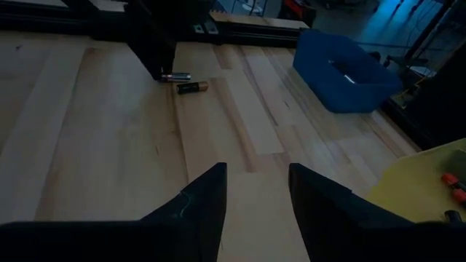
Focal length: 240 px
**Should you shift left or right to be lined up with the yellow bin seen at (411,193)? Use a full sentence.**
Measured against the claw, the yellow bin lies right.

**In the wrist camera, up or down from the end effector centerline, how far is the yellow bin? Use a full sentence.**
Measured in the wrist cam image, the yellow bin's vertical distance from the end effector's aim line is 13.1 centimetres down.

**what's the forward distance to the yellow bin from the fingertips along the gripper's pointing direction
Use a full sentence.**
Only counting the approach direction, the yellow bin is forward of the fingertip plane by 16.9 centimetres.

